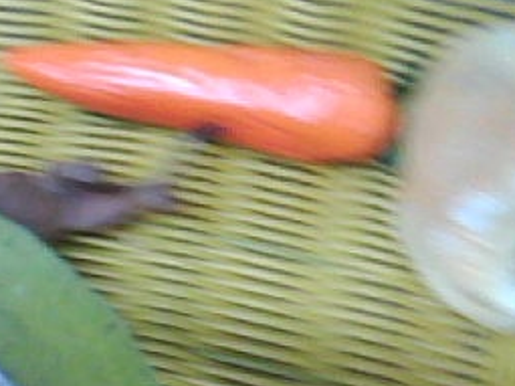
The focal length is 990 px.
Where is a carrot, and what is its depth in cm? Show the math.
Pixel: (310, 106)
Edge pixels: (33, 83), (397, 112)
Size in the image = sqrt((397 - 33)^2 + (112 - 83)^2) = 365 px
Actual size: about 13.2 cm
Distance = focal length * actual size / size in the image = 990 * 13.2 / 365 = 35.8 cm
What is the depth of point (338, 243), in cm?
36.3
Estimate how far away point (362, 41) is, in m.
0.35
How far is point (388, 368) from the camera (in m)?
0.34
